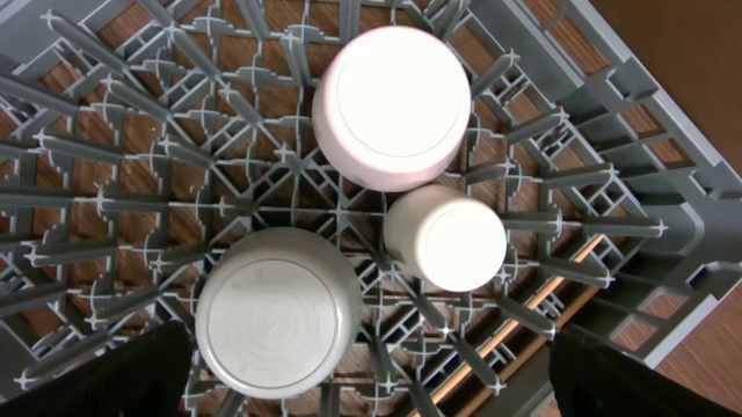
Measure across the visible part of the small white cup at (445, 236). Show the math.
Real size ≈ 5.5 cm
Opposite edges: (427, 278), (464, 194)
Size in the image = √((464 − 427)² + (278 − 194)²) = 92 px
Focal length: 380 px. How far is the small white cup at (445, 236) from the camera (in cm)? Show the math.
Depth = focal length × real size ÷ size in the image = 380 × 5.5 ÷ 92 = 22.7 cm
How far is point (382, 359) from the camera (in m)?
0.283
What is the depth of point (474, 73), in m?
0.342
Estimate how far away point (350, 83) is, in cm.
24.1
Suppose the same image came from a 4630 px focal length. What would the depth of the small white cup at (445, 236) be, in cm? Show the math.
Depth = focal length × real size ÷ size in the image = 4630 × 5.5 ÷ 92 = 276.8 cm
